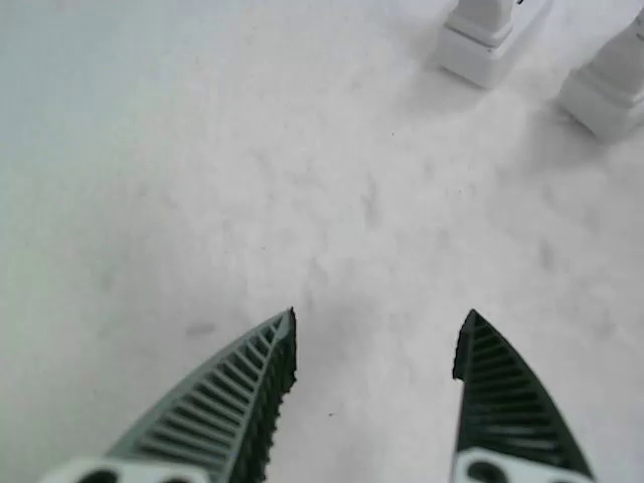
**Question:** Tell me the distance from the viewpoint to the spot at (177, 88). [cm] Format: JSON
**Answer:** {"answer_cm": 23}

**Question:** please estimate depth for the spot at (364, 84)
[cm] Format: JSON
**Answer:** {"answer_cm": 21}

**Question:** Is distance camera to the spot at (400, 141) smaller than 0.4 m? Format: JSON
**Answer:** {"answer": true}

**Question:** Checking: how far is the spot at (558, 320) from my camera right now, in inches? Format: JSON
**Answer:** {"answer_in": 6}

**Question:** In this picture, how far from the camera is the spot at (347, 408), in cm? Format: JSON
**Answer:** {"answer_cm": 17}

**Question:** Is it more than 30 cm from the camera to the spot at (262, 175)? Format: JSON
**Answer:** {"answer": false}

